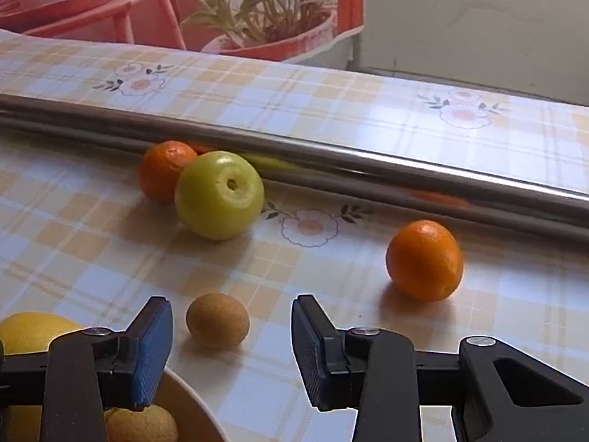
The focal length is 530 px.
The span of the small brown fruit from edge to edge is 2.9 cm.
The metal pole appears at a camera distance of 29.6 cm.
